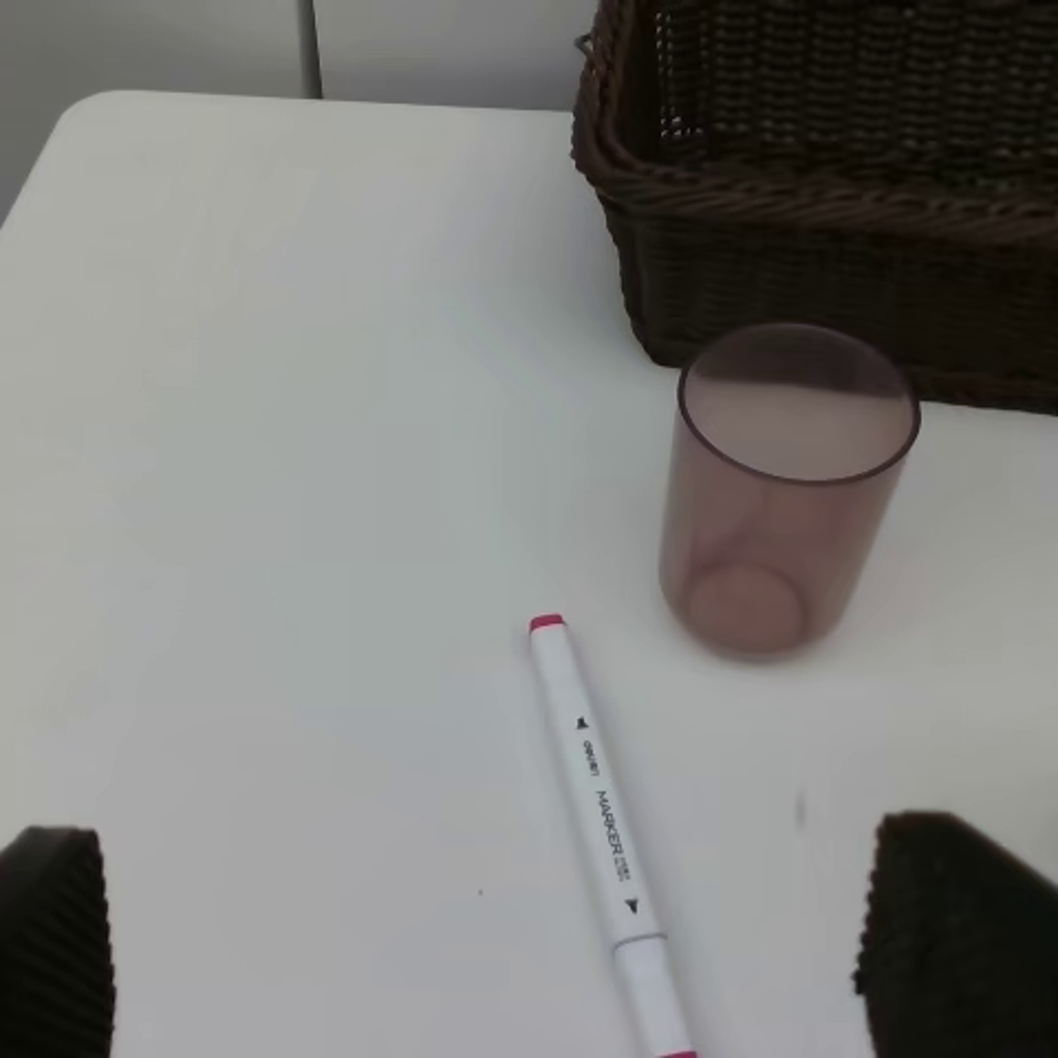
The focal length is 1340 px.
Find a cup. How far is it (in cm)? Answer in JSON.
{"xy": [785, 488], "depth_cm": 34.2}
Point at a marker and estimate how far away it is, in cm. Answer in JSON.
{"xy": [609, 823], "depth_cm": 36.0}
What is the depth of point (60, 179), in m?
0.578
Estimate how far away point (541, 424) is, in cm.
47.5
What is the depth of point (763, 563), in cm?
36.8
